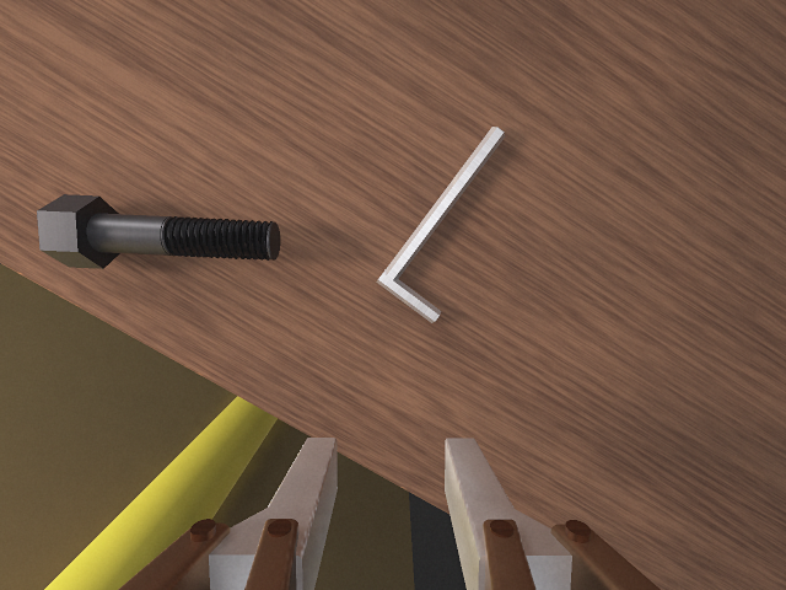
To bring the fingertips to the bolt at pixel column 102, row 234, the gripper must move 11.0cm to the left, 7.2cm up and 3.6cm forward.
To line up with the hex key at pixel column 431, row 225, the gripper must shift right.
In the wrist camera view, aligning the jaws with the spot at column 680, row 165 takes a move of 12.2cm to the right and 10.2cm up.
For the tool tip to get to the spot at column 389, row 377, move it 0.1cm to the left, 0.9cm up and 5.7cm forward.
